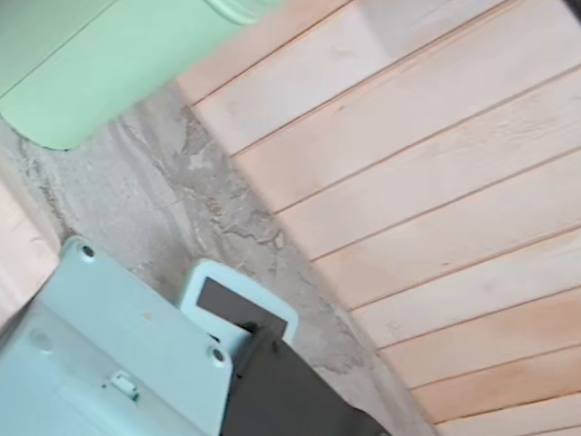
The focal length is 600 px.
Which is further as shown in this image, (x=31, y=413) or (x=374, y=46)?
(x=374, y=46)

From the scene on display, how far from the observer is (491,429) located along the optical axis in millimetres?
823

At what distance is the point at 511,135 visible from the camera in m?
0.59

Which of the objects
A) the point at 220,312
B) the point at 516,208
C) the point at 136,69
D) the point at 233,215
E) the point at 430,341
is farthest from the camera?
the point at 430,341

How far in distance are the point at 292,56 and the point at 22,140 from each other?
0.922 ft

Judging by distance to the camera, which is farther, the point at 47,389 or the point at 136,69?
the point at 136,69

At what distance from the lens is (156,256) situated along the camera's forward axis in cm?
40.1

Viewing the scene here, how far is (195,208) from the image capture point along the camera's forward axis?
465 millimetres

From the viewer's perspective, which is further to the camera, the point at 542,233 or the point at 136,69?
the point at 542,233

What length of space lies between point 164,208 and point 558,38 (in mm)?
322

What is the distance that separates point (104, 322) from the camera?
0.29m

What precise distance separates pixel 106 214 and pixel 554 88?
1.237ft

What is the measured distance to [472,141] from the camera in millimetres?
598

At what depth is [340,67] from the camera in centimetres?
55.3

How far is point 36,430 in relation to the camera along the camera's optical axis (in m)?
0.23

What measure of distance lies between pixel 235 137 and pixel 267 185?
59 millimetres

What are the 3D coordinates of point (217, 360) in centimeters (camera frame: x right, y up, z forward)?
(-4.1, -7.3, 33.8)

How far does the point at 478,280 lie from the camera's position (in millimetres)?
692

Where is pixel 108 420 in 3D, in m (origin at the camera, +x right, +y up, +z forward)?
(-0.076, -0.081, 0.249)

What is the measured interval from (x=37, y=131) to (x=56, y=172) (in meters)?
0.03

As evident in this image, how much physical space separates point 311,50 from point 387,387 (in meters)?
0.32

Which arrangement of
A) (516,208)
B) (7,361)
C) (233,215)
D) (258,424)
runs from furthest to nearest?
(516,208) > (233,215) > (258,424) > (7,361)

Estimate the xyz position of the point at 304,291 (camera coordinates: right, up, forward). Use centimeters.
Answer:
(0.6, -6.2, 57.6)
